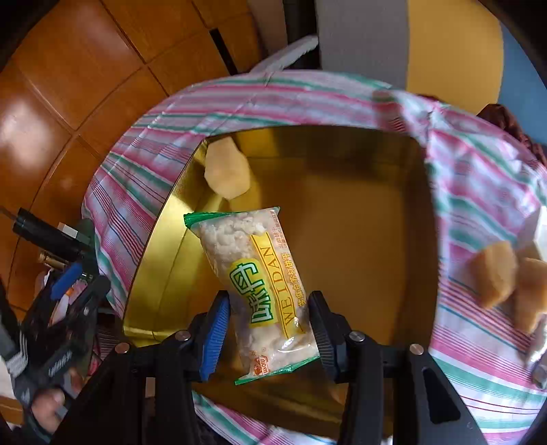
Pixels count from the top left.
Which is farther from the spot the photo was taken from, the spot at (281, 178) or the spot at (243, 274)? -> the spot at (281, 178)
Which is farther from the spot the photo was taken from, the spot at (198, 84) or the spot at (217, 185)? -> the spot at (198, 84)
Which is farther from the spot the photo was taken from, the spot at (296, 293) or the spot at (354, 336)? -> the spot at (296, 293)
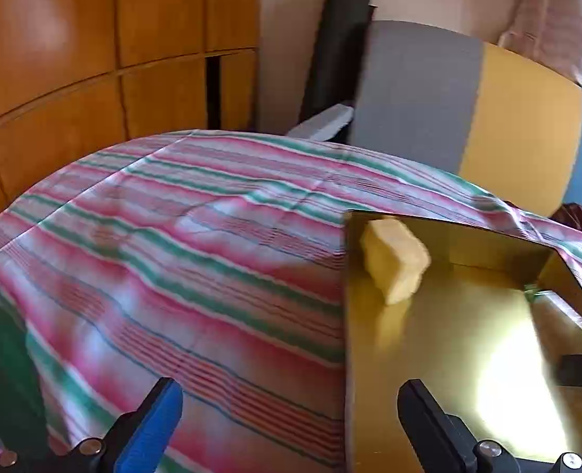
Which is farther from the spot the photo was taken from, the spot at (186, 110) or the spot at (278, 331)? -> the spot at (186, 110)
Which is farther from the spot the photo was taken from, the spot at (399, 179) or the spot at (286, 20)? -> the spot at (286, 20)
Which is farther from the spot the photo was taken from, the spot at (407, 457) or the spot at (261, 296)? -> the spot at (261, 296)
